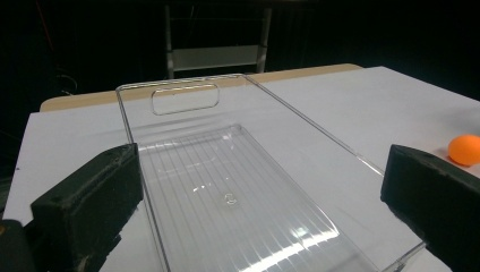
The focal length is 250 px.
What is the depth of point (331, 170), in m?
0.303
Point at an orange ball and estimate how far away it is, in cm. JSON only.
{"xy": [464, 146], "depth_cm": 31.7}
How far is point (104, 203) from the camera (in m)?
0.063
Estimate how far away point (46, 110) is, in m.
0.406
